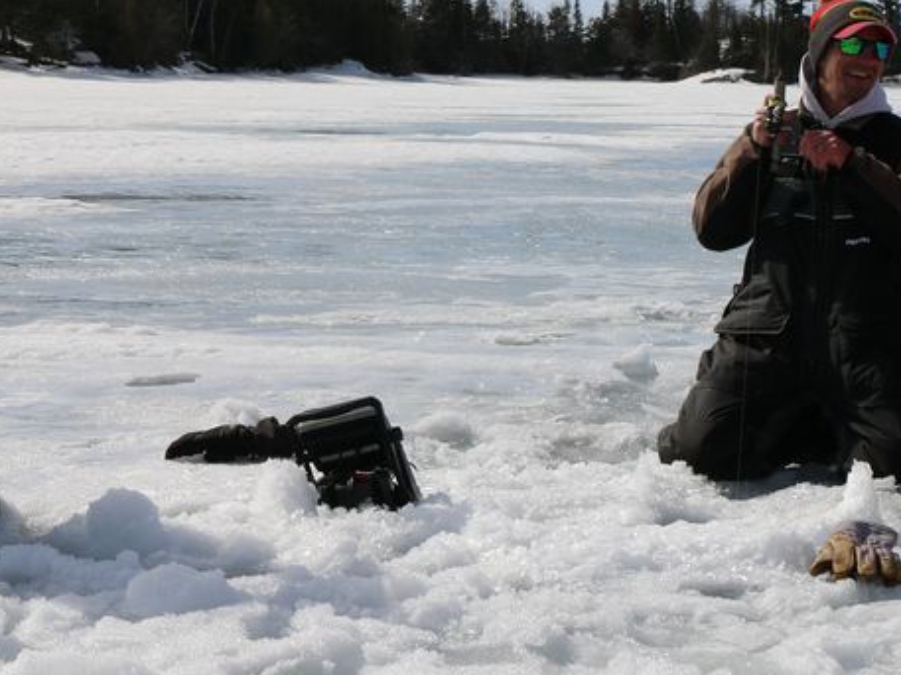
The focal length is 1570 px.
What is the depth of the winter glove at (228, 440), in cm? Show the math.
Edges: (164, 456), (292, 434)
Real size: about 39.3 cm
Size in the image = sqrt((292 - 164)^2 + (456 - 434)^2) = 130 px
Depth = focal length * real size / size in the image = 1570 * 39.3 / 130 = 474.6 cm
